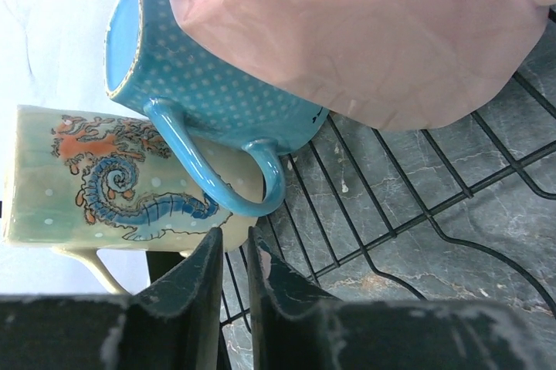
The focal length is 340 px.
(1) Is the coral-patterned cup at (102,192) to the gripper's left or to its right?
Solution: left
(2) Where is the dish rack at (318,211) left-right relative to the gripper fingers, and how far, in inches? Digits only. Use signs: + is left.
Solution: -2.2
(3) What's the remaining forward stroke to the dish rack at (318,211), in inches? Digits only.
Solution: 1.7
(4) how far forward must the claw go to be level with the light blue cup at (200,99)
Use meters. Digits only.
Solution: 0.044
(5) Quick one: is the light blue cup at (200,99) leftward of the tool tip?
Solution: yes
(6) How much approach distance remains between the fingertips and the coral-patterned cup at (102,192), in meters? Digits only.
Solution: 0.023
